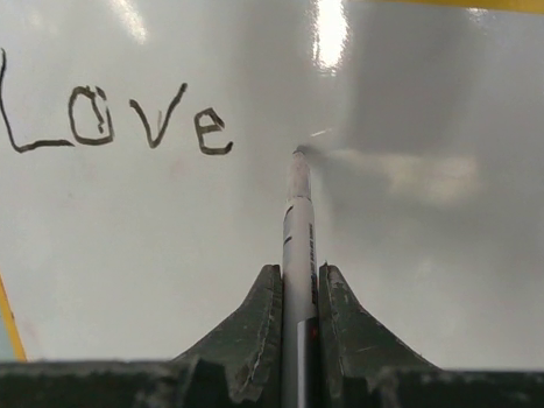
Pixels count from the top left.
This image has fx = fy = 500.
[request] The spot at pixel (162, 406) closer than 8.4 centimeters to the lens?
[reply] yes
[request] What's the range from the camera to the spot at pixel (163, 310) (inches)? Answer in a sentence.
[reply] From the lens, the spot at pixel (163, 310) is about 10 inches away.
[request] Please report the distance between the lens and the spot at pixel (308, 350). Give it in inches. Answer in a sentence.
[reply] In camera coordinates, the spot at pixel (308, 350) has a depth of 4 inches.
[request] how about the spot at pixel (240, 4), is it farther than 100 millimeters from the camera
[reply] yes
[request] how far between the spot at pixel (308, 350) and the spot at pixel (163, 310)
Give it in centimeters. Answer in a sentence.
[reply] Between the spot at pixel (308, 350) and the spot at pixel (163, 310), the distance is 16 centimeters.
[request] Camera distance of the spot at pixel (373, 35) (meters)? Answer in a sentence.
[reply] The spot at pixel (373, 35) appears at a camera distance of 0.17 meters.
